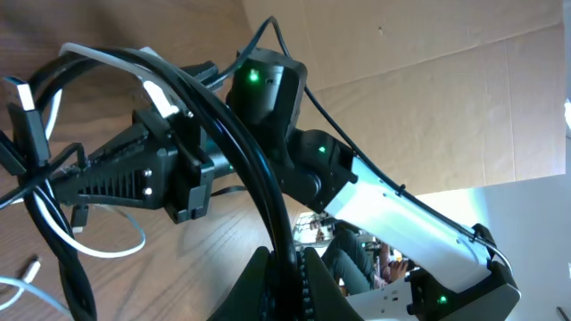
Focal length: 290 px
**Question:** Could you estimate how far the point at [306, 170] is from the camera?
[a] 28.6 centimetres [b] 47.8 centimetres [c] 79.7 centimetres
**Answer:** a

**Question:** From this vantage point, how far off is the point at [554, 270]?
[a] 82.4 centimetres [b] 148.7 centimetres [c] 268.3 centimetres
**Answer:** c

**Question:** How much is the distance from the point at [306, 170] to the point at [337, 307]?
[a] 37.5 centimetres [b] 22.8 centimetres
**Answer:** b

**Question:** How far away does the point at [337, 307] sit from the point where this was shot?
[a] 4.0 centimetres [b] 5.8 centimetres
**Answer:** b

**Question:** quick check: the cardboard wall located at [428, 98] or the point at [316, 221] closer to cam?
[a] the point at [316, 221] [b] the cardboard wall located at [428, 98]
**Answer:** b

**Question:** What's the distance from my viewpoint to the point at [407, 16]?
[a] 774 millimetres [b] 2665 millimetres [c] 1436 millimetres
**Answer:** a

